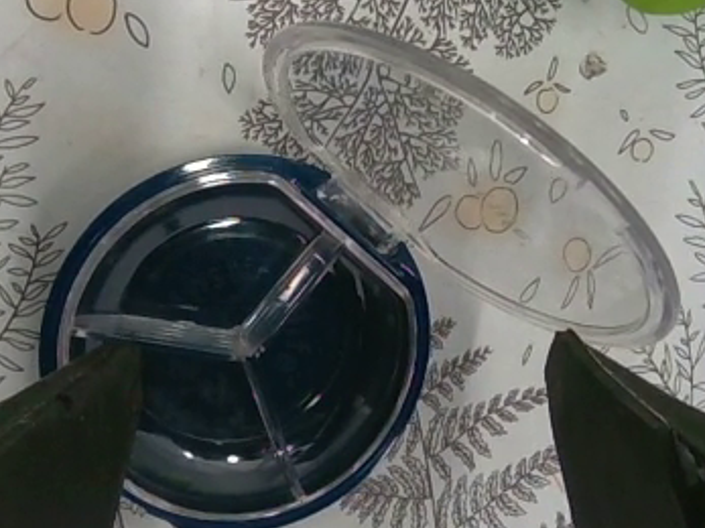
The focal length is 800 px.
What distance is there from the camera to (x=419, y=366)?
16.7 centimetres

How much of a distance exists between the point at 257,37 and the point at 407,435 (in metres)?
0.094

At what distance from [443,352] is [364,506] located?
0.130ft

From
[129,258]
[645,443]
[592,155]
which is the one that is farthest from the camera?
[592,155]

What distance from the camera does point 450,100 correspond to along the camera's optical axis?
173 mm

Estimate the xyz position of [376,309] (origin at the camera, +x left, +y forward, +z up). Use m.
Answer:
(-0.005, 0.167, -0.009)

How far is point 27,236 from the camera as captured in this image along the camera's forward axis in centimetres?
15.2

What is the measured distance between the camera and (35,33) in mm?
146

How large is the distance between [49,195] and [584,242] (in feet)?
0.384

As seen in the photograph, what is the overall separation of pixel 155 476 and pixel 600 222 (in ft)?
0.370

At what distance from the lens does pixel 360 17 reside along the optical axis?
164 millimetres

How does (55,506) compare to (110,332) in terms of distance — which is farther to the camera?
(110,332)

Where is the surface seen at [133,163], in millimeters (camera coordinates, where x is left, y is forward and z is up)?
(43, 155, 20)

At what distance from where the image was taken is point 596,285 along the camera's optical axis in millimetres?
188

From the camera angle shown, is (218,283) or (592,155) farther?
(592,155)

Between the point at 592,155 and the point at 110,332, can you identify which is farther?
the point at 592,155

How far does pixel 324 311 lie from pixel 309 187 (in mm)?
27

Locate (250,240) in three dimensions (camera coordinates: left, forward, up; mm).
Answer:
(20, 159, 5)

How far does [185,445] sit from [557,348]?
0.249 feet

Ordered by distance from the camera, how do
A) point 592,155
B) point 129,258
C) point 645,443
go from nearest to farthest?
point 645,443 → point 129,258 → point 592,155

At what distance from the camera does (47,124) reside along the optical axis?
0.491ft

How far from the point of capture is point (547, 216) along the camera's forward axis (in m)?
0.183

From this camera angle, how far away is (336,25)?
0.162 meters
